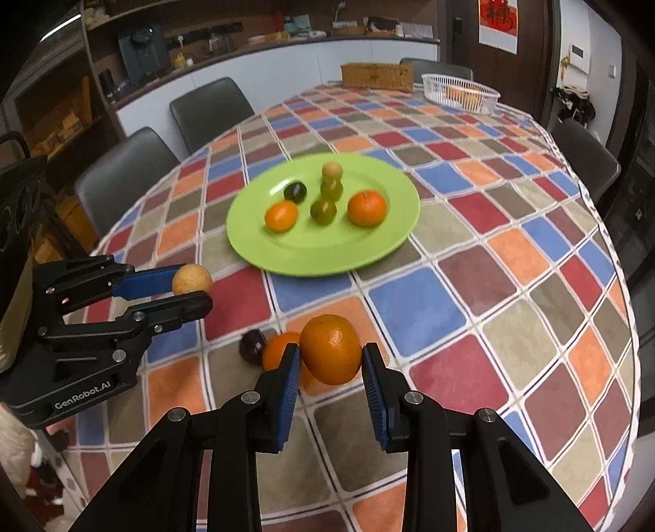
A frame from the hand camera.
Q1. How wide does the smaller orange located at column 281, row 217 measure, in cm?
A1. 3.6 centimetres

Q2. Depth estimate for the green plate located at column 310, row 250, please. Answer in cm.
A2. 24.1 centimetres

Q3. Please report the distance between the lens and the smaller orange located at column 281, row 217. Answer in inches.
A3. 9.8 inches

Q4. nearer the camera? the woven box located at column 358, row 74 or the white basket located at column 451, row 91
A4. the white basket

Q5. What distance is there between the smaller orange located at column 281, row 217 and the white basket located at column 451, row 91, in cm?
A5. 68.0 centimetres

